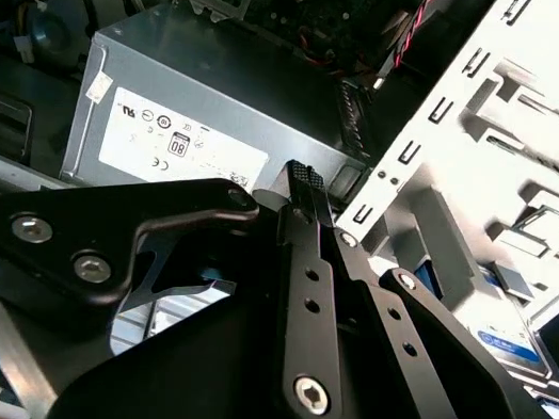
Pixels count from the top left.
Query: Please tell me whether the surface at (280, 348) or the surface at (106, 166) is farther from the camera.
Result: The surface at (106, 166)
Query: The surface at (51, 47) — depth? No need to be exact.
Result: 33 cm
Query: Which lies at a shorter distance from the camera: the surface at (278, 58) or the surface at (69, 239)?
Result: The surface at (69, 239)
